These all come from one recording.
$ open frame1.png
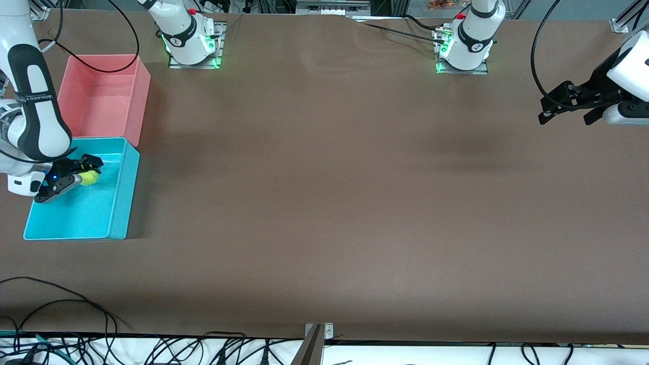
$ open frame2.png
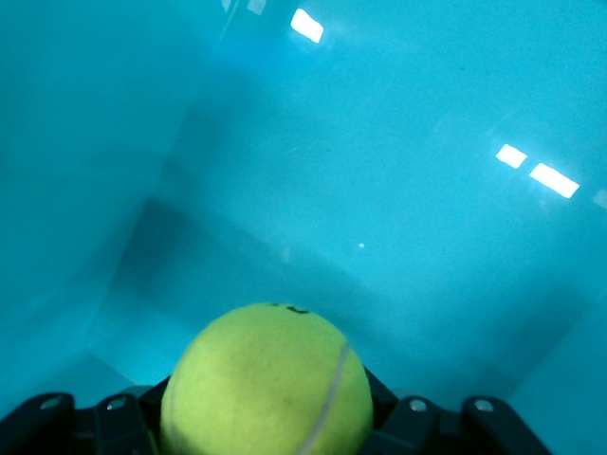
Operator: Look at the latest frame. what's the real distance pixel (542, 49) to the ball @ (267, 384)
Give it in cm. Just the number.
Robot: 17.0
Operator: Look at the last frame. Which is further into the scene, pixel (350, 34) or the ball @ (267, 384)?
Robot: pixel (350, 34)
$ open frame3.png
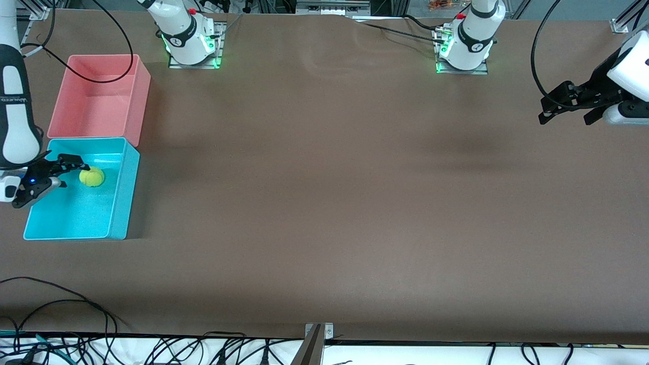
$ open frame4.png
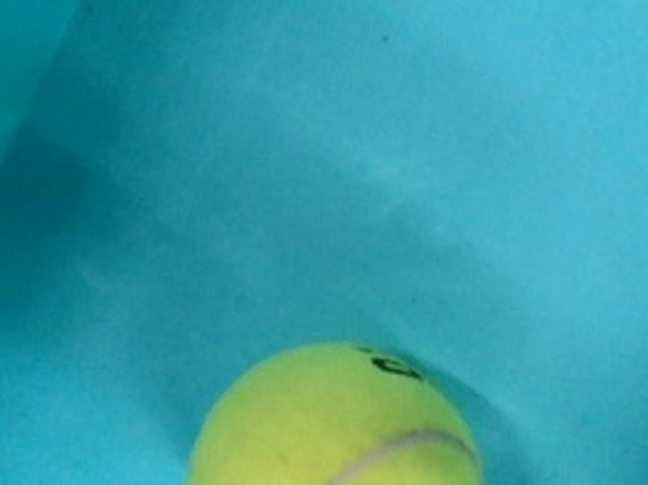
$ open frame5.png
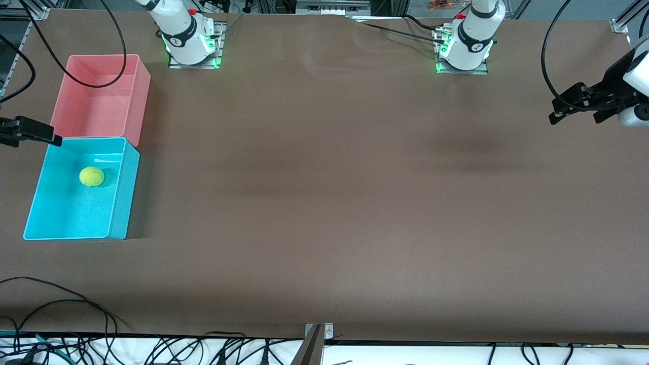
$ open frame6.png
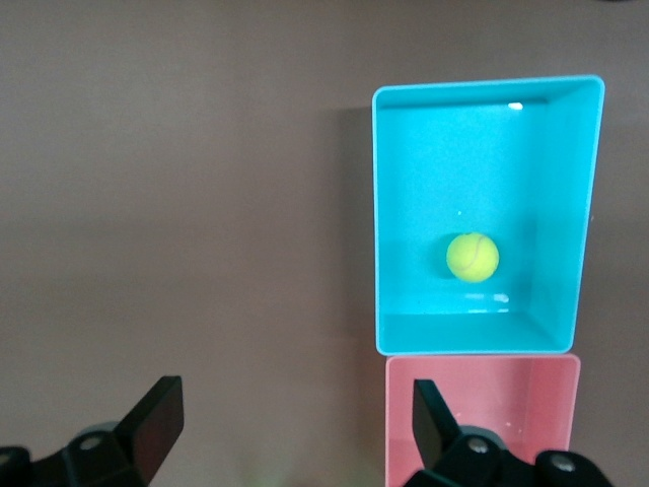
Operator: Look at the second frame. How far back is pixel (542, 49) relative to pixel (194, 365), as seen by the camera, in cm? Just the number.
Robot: 4.7
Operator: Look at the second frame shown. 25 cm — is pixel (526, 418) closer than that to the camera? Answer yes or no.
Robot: yes
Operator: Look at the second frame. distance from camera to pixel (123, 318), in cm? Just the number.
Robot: 21.9
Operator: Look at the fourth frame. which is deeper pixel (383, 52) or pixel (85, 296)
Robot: pixel (85, 296)
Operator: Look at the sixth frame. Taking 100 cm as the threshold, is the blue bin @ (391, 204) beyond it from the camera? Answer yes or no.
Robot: no
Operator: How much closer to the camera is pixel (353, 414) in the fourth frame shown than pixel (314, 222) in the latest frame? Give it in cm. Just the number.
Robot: 37.0
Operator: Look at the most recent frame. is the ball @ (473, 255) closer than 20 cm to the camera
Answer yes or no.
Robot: no
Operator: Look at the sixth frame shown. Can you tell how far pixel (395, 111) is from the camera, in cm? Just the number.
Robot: 51.7
